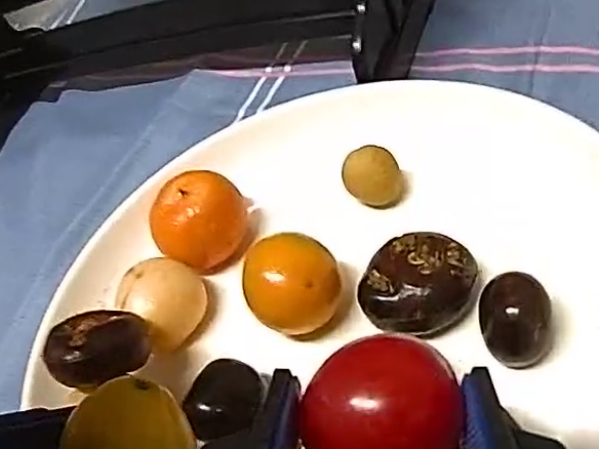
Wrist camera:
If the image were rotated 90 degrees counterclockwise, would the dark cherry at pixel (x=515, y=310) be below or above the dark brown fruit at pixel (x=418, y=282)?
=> above
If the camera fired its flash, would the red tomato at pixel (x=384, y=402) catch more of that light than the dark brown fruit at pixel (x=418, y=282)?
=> yes
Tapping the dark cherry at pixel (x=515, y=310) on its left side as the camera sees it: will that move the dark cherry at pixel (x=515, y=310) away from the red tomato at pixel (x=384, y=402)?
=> yes
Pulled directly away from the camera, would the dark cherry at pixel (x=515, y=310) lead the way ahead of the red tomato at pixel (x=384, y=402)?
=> yes
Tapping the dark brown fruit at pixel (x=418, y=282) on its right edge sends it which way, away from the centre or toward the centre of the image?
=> toward the centre
